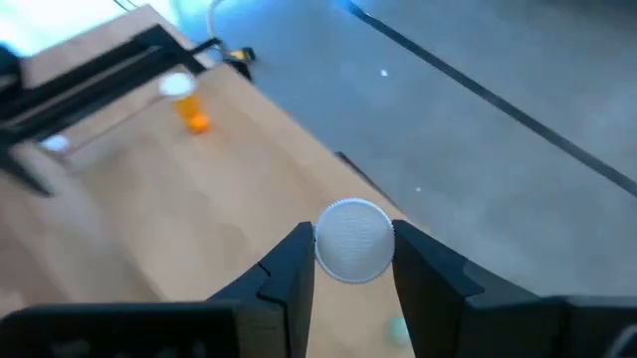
distance camera the white-capped bottle seen at (350, 239) -> 0.10 m
Compute the depth of the surface at (464, 112) in camera coordinates. -> 1.63 m
please estimate depth for the surface at (472, 93) -> 1.70 m
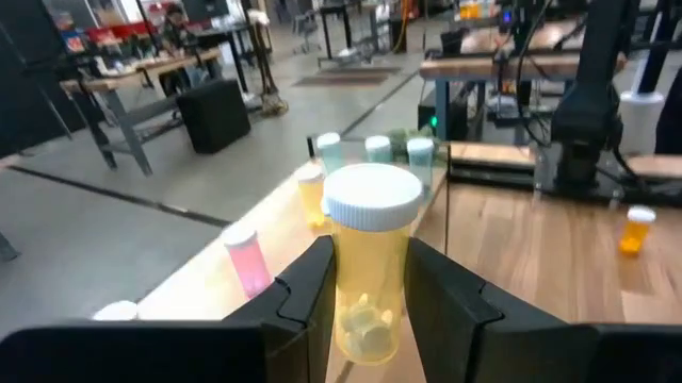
distance camera the surface at (285, 242) -> 0.35 m
Compute the depth of the yellow bottle seen at (368, 266) in camera coordinates. -> 0.09 m
please estimate depth for the surface at (482, 48) -> 1.66 m
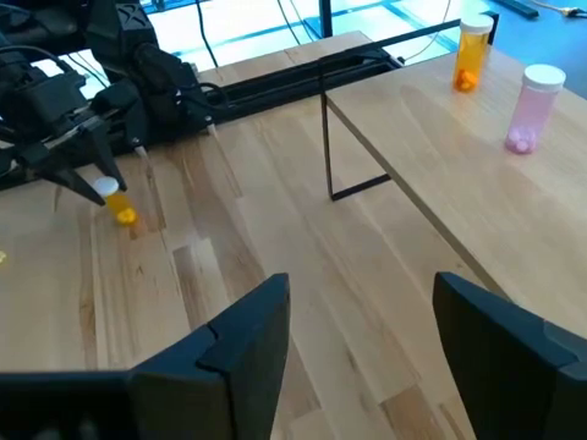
distance camera the surface at (157, 155) -> 0.59 m
Compute the depth of the orange bottle seen at (116, 204) in camera coordinates. -> 0.49 m
please estimate depth for the surface at (310, 232) -> 0.46 m
